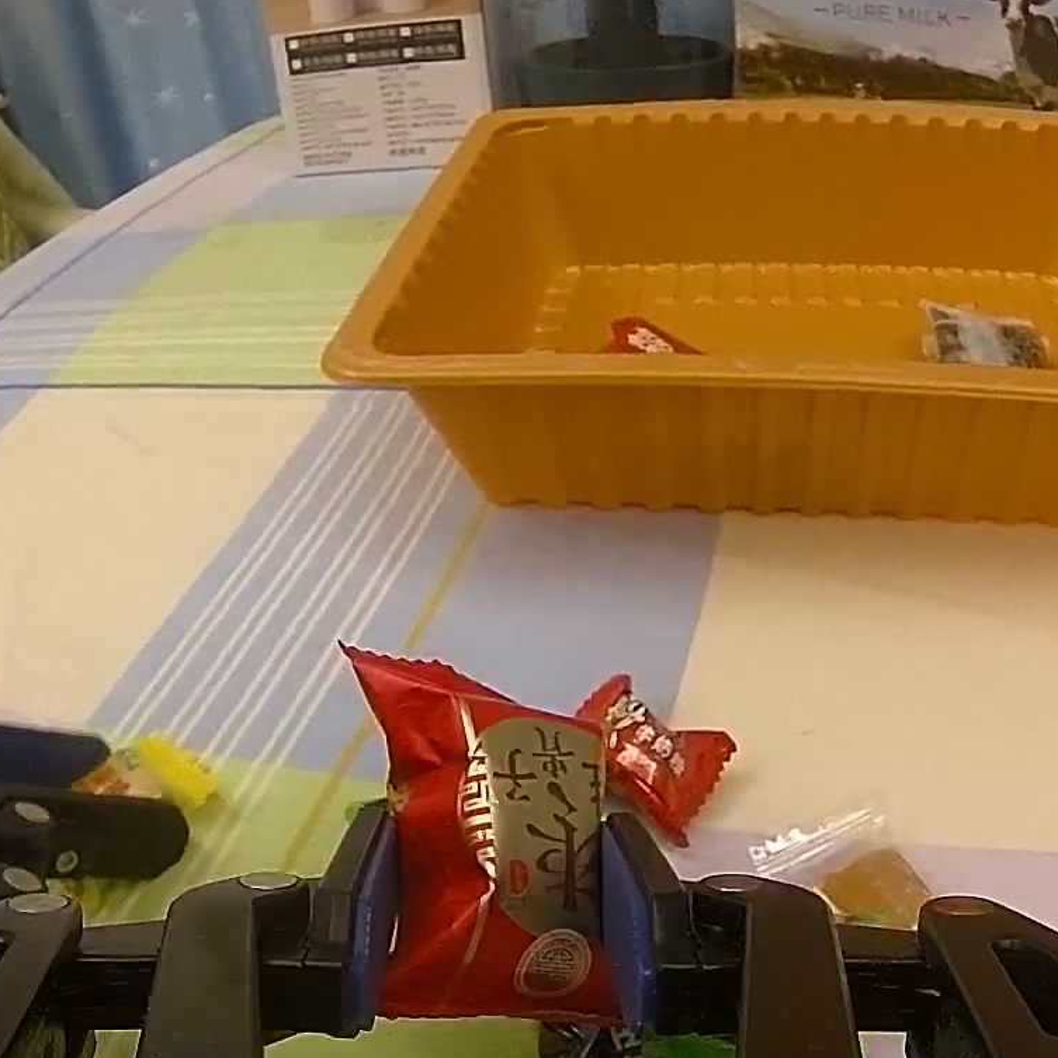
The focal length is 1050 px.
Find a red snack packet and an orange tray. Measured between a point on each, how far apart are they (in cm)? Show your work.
Red snack packet: at (495, 783), depth ≈ 13.1 cm
Orange tray: at (783, 238), depth ≈ 40.2 cm
Difference in the image plane ≈ 20.4 cm
Depth difference = 40.2 − 13.1 = 27.1 cm
Distance = √(difference in the image plane² + depth difference²) = √(20.4² + 27.1²) = 33.9 cm
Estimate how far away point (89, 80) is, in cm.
123.3
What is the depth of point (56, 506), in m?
0.35
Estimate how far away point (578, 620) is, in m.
0.28
